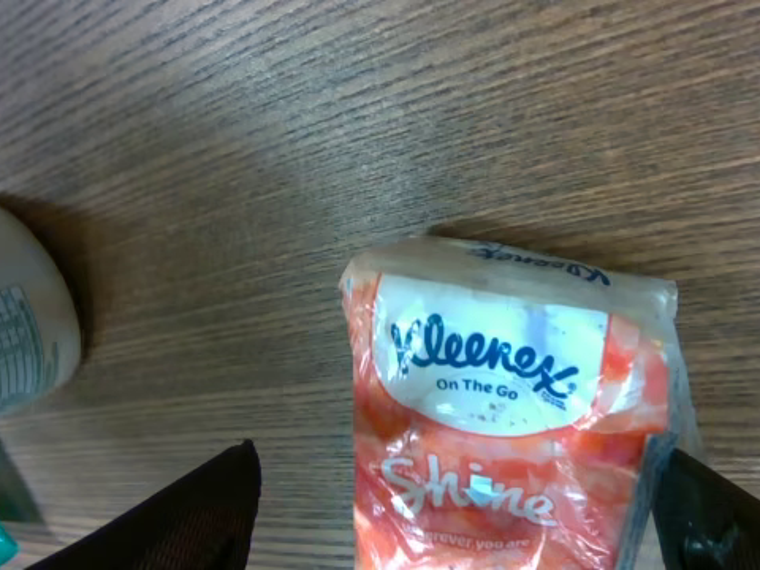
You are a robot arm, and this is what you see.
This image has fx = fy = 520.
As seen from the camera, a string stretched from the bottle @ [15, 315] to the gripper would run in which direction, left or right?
right
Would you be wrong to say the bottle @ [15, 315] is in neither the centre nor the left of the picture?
yes
